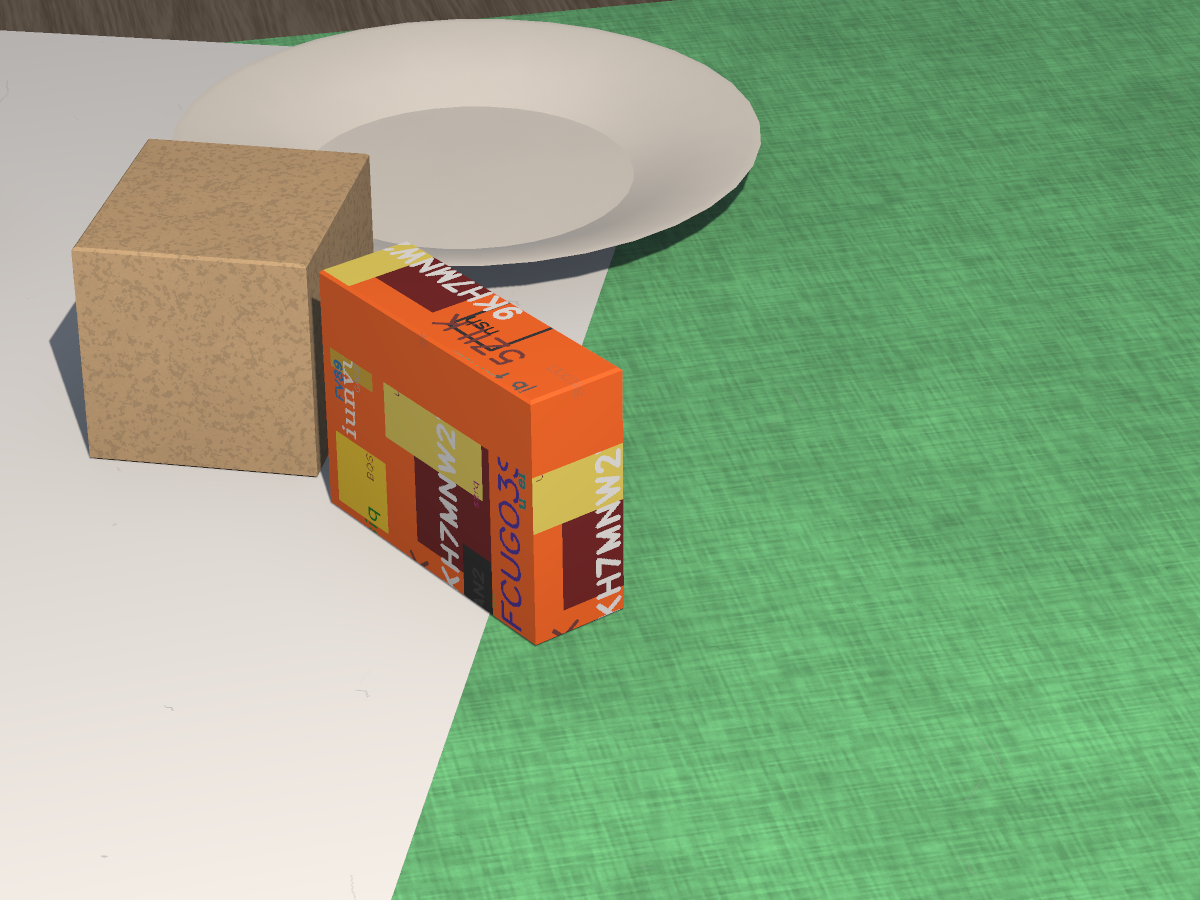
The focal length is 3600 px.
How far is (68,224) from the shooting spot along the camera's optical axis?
3.705 ft

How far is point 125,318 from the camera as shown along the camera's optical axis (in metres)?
0.975

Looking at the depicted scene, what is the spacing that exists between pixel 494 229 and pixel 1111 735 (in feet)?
1.035

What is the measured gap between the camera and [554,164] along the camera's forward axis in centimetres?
115.5

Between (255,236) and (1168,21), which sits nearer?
(255,236)

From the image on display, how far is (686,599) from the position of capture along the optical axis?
3.064ft

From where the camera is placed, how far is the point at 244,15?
3398 millimetres

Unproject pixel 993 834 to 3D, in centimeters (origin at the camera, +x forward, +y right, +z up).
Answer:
(84.3, 9.2, -9.0)

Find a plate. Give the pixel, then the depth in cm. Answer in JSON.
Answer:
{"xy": [498, 132], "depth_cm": 117.7}

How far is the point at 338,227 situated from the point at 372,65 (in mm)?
224

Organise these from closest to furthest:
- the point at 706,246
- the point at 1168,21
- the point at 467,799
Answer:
the point at 467,799 < the point at 706,246 < the point at 1168,21

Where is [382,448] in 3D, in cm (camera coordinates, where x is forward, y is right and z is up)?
(94.5, -5.7, 0.0)

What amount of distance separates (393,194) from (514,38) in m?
0.103

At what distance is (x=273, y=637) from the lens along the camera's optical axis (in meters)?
0.919

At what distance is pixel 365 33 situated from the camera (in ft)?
3.980

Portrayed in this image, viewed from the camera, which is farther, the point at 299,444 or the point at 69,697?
the point at 299,444

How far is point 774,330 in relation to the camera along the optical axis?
1.064m

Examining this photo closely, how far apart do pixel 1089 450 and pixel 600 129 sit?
0.809 feet
